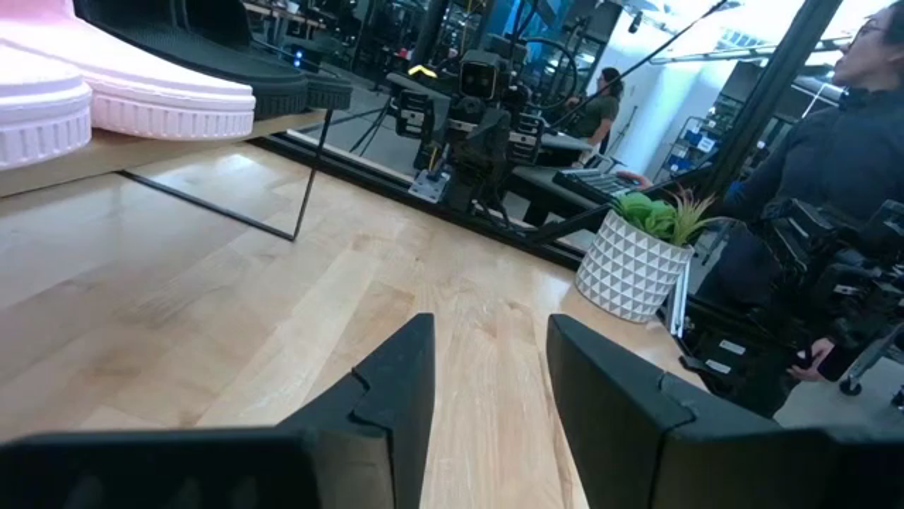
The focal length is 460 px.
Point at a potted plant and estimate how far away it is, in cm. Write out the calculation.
Position in the image: (641, 252)
Opposite edges: (604, 221), (683, 269)
Apparent size = √((683 − 604)² + (269 − 221)²) = 92 px
Actual size ≈ 12.4 cm
Distance = focal length × actual size / apparent size = 460 × 12.4 / 92 = 62.0 cm
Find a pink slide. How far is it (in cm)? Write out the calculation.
Position in the image: (45, 92)
Opposite edges: (45, 58), (45, 159)
Apparent size = 159 − 58 = 101 px
Actual size ≈ 3.2 cm
Distance = focal length × actual size / apparent size = 460 × 3.2 / 101 = 14.6 cm
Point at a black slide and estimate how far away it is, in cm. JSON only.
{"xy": [189, 23], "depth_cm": 36.0}
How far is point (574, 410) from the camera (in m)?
0.09
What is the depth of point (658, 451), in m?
0.06
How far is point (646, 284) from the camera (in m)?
0.63
